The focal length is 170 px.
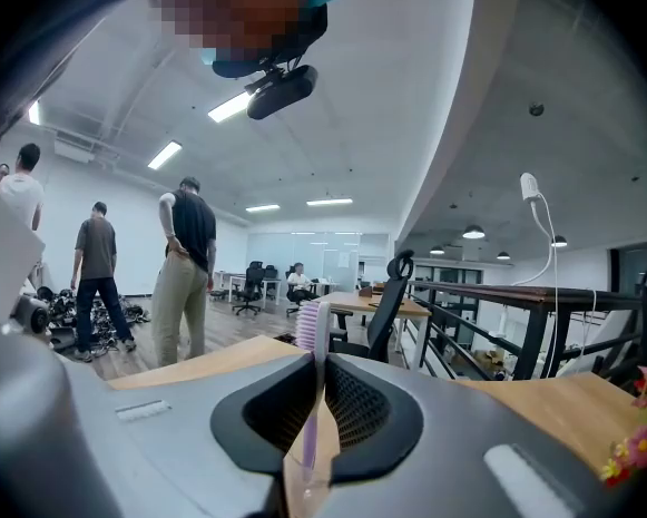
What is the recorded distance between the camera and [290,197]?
18.581 feet

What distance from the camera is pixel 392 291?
87.7 centimetres

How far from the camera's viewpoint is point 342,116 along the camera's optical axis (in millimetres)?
2318

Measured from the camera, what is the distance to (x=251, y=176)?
13.882 feet

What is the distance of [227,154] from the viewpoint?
3245 millimetres

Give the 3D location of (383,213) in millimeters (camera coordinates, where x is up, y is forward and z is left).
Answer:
(1419, 4935, -1850)

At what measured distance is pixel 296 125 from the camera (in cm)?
257.2

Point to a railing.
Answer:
(522, 314)

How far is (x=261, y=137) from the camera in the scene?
2.848 metres

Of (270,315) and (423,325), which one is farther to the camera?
(270,315)

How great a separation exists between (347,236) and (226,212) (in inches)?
152.53

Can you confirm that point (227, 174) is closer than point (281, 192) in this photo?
Yes

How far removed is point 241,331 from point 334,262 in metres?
3.337

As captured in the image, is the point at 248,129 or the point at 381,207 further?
the point at 381,207

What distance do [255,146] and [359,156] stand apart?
2223 mm

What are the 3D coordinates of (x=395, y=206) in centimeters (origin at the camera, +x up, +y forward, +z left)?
(164.3, 488.3, -224.5)

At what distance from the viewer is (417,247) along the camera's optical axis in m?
5.640

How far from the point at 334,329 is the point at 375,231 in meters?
4.509

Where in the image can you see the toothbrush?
(310, 426)
